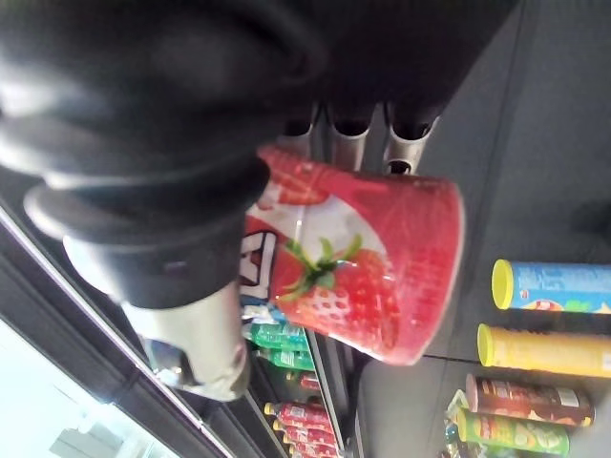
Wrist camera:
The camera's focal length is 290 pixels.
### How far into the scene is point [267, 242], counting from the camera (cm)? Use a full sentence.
In this image, the depth of point [267, 242] is roughly 8.9 cm.

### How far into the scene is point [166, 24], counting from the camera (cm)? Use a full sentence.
In this image, the depth of point [166, 24] is roughly 3.8 cm.

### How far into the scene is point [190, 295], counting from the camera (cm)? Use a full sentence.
In this image, the depth of point [190, 295] is roughly 6.5 cm.

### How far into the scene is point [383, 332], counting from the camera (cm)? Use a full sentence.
In this image, the depth of point [383, 332] is roughly 8.5 cm.

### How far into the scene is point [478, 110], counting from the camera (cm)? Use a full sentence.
In this image, the depth of point [478, 110] is roughly 41.2 cm.

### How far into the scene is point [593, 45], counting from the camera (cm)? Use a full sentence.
In this image, the depth of point [593, 45] is roughly 32.5 cm.

